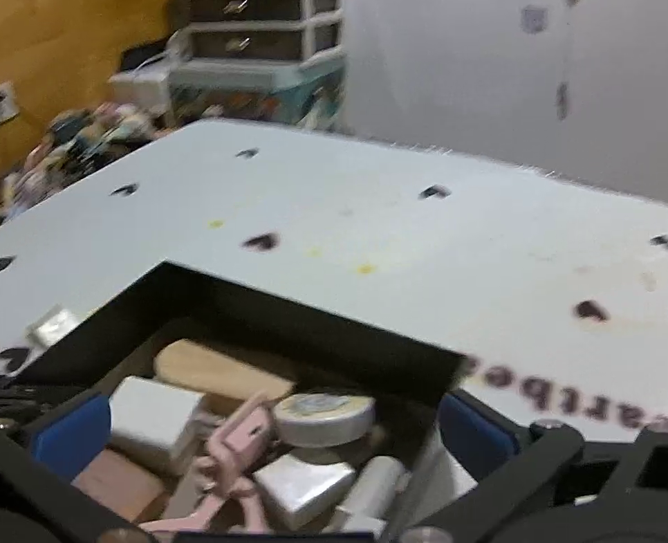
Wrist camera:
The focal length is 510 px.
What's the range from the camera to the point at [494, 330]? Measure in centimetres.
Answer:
36.1
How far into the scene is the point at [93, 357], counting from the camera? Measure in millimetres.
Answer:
275
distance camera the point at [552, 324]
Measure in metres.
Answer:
0.362
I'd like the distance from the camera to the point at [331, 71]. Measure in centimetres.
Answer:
119.7
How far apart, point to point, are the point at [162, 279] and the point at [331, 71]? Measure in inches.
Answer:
40.0
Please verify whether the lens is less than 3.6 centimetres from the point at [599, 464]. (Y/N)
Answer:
N
